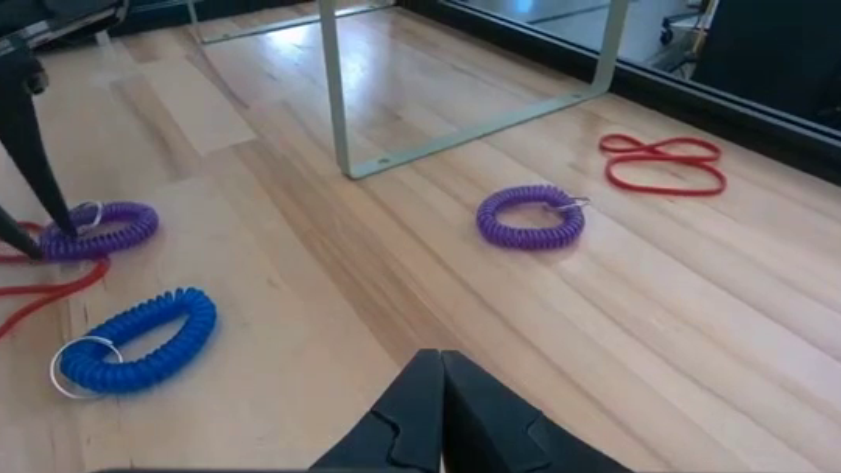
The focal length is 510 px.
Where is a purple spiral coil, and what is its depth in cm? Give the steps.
Location: (519, 238)
Opposite edges: (477, 217), (583, 217)
Size in the image = 583 − 477 = 106 px
Actual size ≈ 5.3 cm
Depth = focal length × actual size ÷ size in the image = 510 × 5.3 ÷ 106 = 25.5 cm
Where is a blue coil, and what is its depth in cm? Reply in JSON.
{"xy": [108, 378], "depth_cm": 18.4}
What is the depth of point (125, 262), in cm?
24.7
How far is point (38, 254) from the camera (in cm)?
23.8
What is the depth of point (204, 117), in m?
0.370
